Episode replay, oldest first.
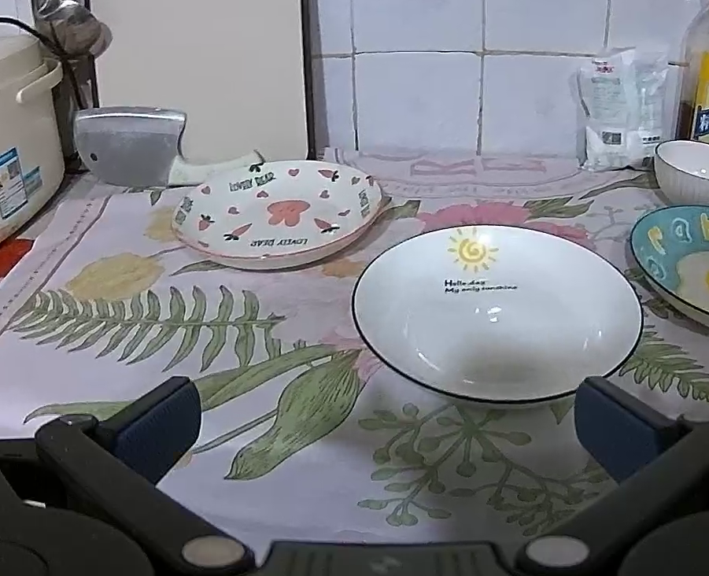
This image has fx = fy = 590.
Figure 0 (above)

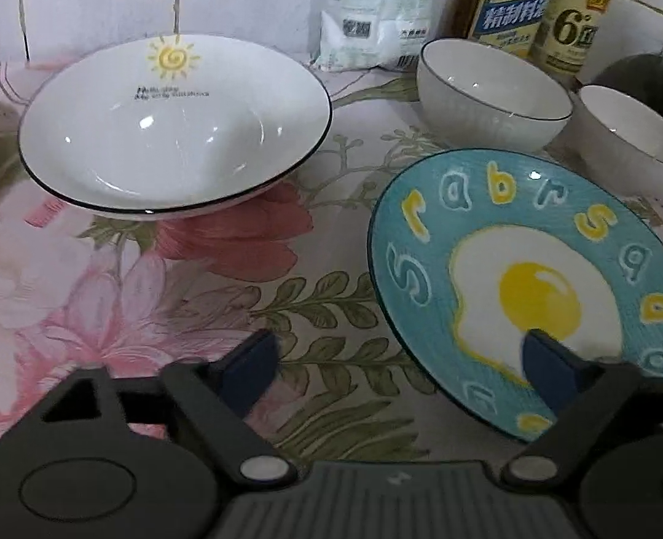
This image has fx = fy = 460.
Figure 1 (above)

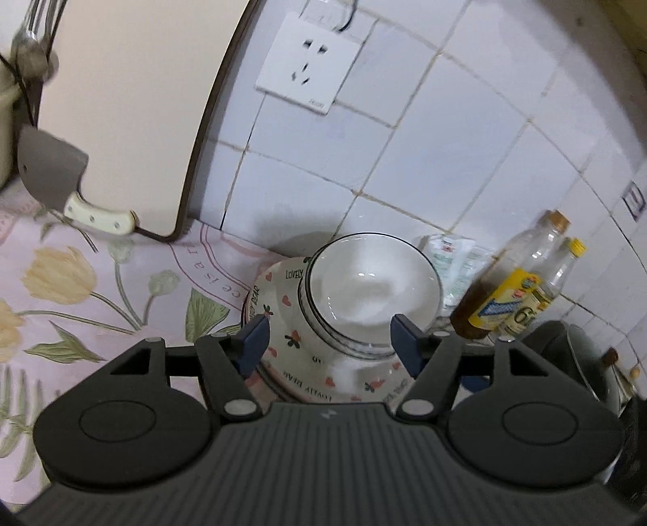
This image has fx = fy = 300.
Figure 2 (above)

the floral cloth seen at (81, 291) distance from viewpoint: 24 cm
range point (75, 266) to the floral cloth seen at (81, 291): 4 cm
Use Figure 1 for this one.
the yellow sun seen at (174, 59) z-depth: 32 cm
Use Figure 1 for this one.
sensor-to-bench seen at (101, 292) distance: 21 cm
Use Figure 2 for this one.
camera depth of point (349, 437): 5 cm
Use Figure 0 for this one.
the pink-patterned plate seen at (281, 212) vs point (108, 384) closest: point (108, 384)
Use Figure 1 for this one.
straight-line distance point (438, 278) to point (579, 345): 9 cm
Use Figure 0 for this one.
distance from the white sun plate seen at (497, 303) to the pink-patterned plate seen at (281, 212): 25 cm
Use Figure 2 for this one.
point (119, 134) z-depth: 27 cm
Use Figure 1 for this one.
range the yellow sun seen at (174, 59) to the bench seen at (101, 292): 21 cm
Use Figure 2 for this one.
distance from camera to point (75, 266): 25 cm
